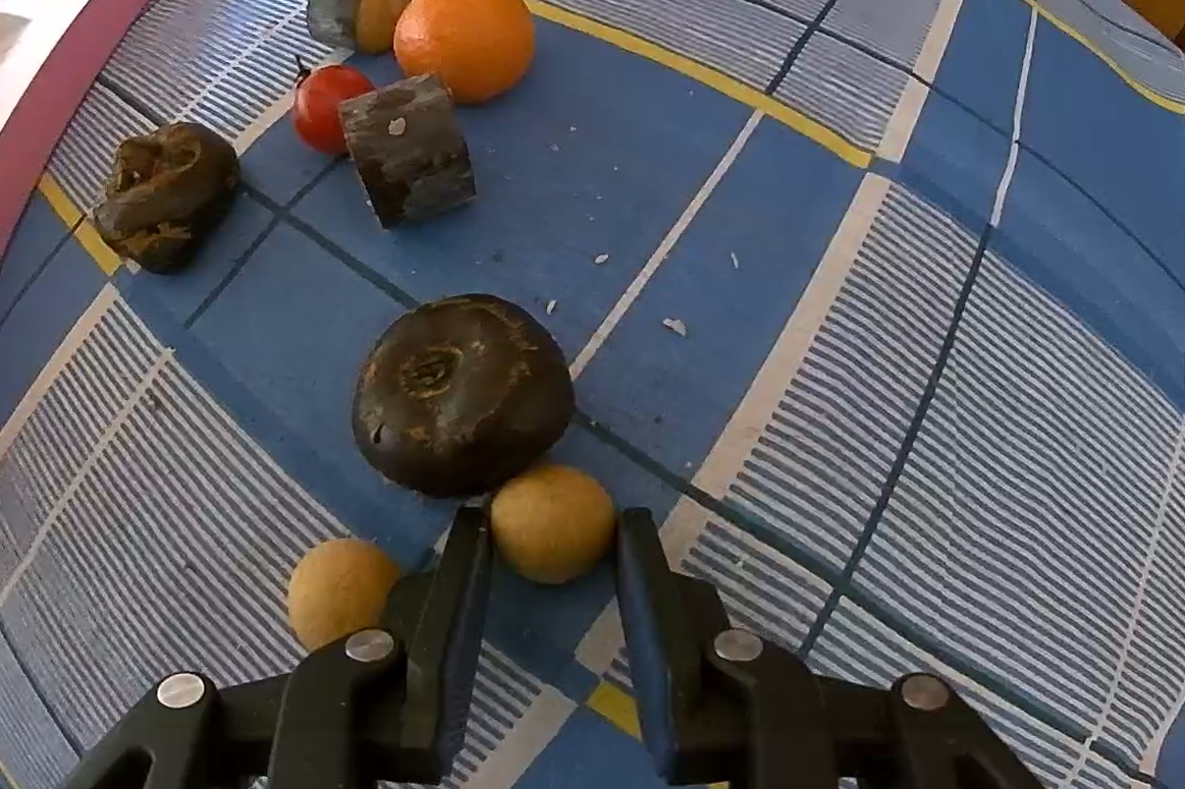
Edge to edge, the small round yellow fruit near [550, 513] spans 2.3 cm.
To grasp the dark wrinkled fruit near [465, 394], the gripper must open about 4.4 cm.
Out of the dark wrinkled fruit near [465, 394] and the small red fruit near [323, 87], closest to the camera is the dark wrinkled fruit.
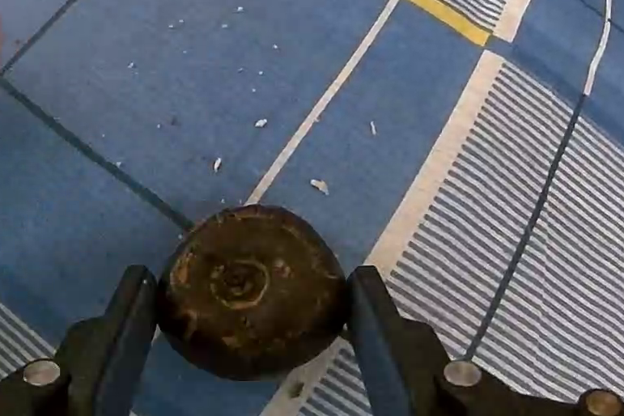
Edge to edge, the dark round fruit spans 4.3 cm.
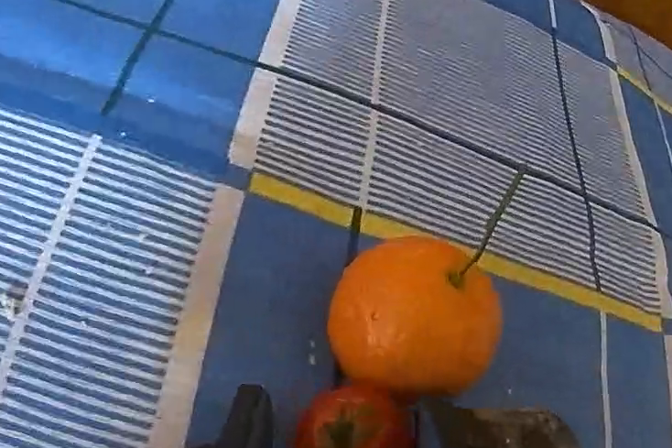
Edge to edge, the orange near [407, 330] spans 4.0 cm.
